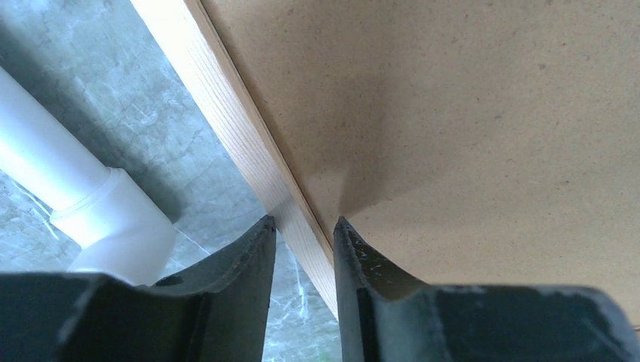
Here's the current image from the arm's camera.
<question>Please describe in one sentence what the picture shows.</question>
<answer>Two black gripper fingers are positioned over a light wooden strip bordering a brown board, with a white tubular object lying on a mottled grey surface to the left.</answer>
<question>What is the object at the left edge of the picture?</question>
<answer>A white tubular object</answer>
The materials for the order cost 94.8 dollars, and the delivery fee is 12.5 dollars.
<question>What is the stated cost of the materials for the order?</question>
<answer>94.8 dollars</answer>
<question>Depth to the moulding at column 227, row 113, please. Roughly is fine.</question>
<answer>5 inches</answer>
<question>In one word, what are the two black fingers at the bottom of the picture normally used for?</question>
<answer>Gripping</answer>
